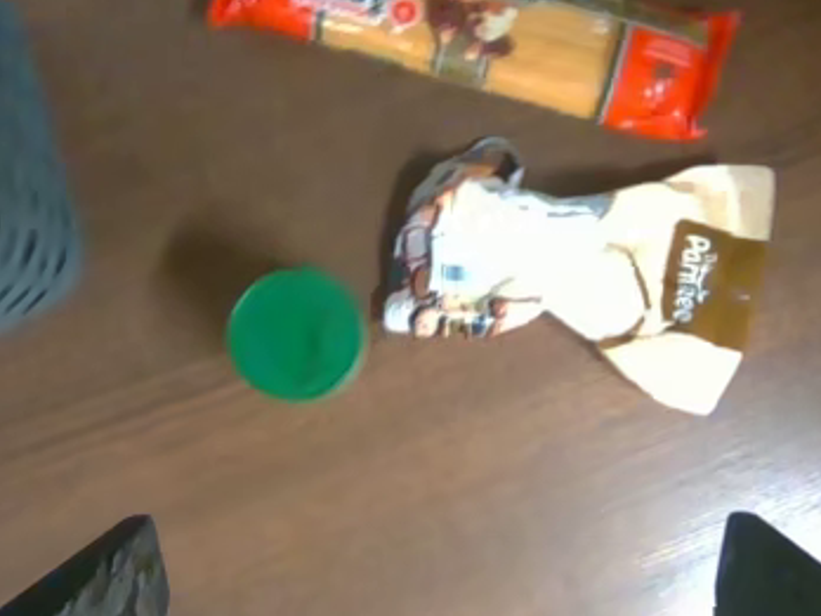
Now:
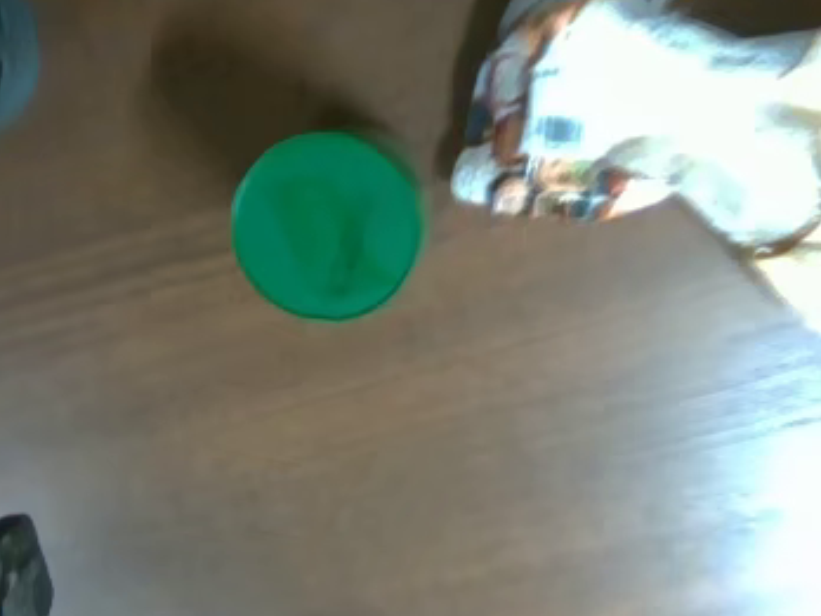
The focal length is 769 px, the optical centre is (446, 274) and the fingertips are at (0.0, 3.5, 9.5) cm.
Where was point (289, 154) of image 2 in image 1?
[268, 282]
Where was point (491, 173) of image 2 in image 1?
[411, 307]
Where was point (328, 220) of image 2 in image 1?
[297, 327]
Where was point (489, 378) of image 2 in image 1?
[426, 473]
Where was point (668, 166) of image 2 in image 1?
[536, 290]
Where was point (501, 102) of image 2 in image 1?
[413, 258]
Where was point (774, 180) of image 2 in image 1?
[609, 292]
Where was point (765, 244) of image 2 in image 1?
[612, 338]
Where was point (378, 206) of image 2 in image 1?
[330, 318]
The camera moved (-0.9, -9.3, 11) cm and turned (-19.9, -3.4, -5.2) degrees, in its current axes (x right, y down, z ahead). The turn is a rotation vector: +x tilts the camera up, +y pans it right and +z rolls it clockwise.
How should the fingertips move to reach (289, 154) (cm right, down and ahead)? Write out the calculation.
Same point in image 1: (268, 282)
Lens distortion: small
With the camera's turn undone = (268, 282) rotated by (19.9, 3.4, 5.2) degrees = (319, -9)
Disparity in y = -9 − 154 = -163 px
Pixels from centre = -9 − 274 = -283 px
Depth = (focal length × move down − pixels from centre × move ahead) ÷ disparity = (769 × (-9.3) − (-283) × 11) ÷ (-163) = (-7151.7 − (-3113)) ÷ (-163) = -4038.7 ÷ (-163) = 24.8 cm
Right of the camera = (x − centre x) × depth ÷ focal length = (289 − 446) × 24.8 ÷ 769 = -5.1 cm
Down from the camera = (y − centre y) × depth ÷ focal length = (154 − 274) × 24.8 ÷ 769 = -3.9 cm
Offset = (right, down, depth) − fingertips = (-5.1, -3.9, 24.8) − (0.0, 3.5, 9.5) = (-5.1, -7.4, 15.3) cm
Would the fingertips close on that exact spot? no
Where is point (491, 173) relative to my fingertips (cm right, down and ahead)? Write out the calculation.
Same point in image 1: (411, 307)
Lens distortion: small
With the camera's turn undone = (411, 307) rotated by (19.9, 3.4, 5.2) degrees = (466, 31)
Disparity in y = 31 − 173 = -142 px
Pixels from centre = 31 − 274 = -243 px
Depth = (focal length × move down − pixels from centre × move ahead) ÷ disparity = (769 × (-9.3) − (-243) × 11) ÷ (-142) = (-7151.7 − (-2673)) ÷ (-142) = -4478.7 ÷ (-142) = 31.5 cm
Right of the camera = (x − centre x) × depth ÷ focal length = (491 − 446) × 31.5 ÷ 769 = 1.8 cm
Down from the camera = (y − centre y) × depth ÷ focal length = (173 − 274) × 31.5 ÷ 769 = -4.1 cm
Offset = (right, down, depth) − fingertips = (1.8, -4.1, 31.5) − (0.0, 3.5, 9.5) = (1.8, -7.6, 22.0) cm
Would the fingertips close on that exact spot? no
